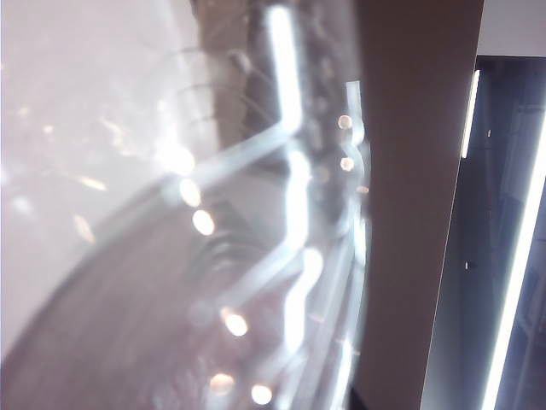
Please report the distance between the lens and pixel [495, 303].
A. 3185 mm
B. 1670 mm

A

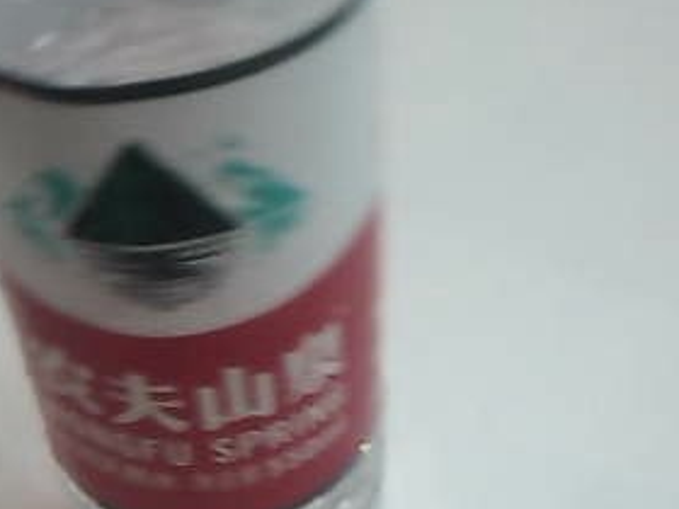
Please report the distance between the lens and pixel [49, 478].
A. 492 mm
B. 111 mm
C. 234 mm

C

